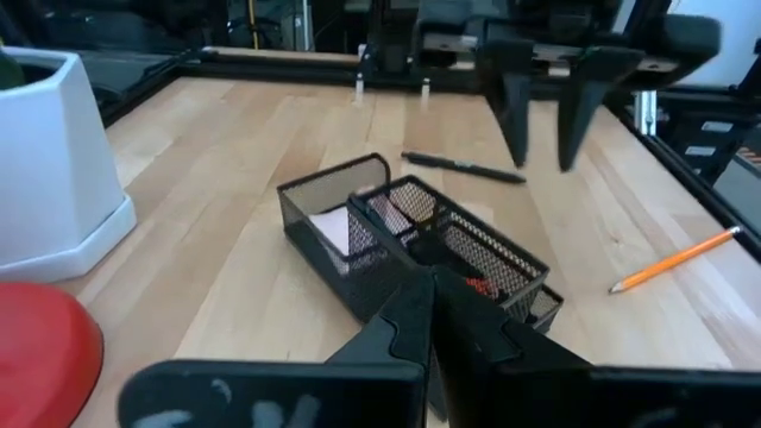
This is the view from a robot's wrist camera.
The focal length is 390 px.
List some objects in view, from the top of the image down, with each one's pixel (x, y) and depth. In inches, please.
black pen: [413, 157]; 18.2 in
white plant pot: [64, 206]; 10.8 in
black mesh desk organizer: [294, 206]; 12.0 in
orange pencil: [675, 259]; 13.4 in
red round object: [51, 348]; 8.8 in

